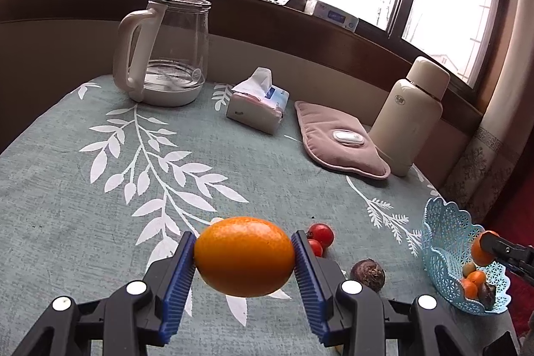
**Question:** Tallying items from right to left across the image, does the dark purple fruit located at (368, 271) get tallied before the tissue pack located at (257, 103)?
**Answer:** yes

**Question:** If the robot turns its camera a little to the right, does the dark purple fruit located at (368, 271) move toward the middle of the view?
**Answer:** yes

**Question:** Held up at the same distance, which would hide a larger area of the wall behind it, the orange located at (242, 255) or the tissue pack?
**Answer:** the tissue pack

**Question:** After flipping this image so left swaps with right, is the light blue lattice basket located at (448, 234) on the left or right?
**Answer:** left

